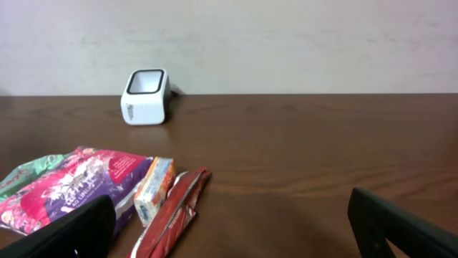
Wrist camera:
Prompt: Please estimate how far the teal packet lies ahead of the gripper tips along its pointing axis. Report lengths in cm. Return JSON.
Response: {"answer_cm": 17.9}

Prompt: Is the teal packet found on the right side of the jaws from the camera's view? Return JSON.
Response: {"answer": false}

